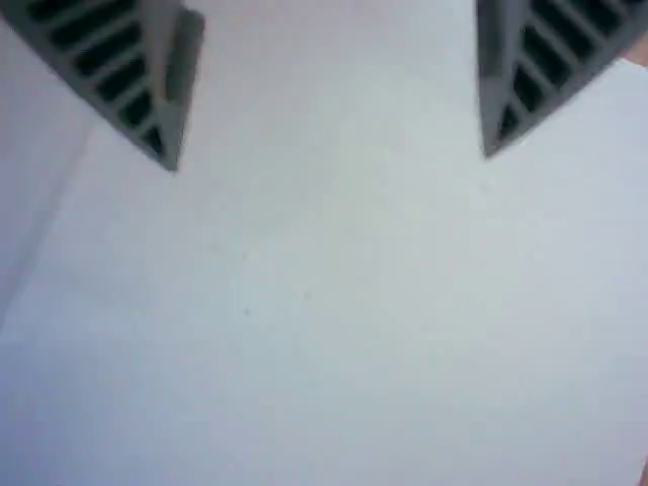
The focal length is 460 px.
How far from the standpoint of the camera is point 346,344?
233 millimetres

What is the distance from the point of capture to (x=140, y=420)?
24.6cm

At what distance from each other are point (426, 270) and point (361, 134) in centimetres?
7.4

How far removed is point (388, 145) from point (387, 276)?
0.211ft

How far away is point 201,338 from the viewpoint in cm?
23.9

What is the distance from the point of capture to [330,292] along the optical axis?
231mm

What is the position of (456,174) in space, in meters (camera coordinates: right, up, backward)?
(0.068, 0.030, -0.220)

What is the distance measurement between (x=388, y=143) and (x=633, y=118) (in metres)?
0.11

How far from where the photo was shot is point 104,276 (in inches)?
9.43

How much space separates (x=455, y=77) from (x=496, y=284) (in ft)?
0.33

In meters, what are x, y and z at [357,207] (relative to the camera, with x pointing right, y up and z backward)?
(0.022, 0.015, -0.226)

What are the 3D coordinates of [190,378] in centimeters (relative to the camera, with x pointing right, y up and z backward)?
(-6.4, -7.4, -24.1)

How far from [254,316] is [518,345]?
0.13m

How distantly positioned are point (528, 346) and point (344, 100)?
0.15 meters

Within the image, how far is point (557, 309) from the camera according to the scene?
22.2 cm

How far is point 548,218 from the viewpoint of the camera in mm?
219

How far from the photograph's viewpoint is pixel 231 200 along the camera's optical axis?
23.0 centimetres

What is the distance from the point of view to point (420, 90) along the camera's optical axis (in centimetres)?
21.8
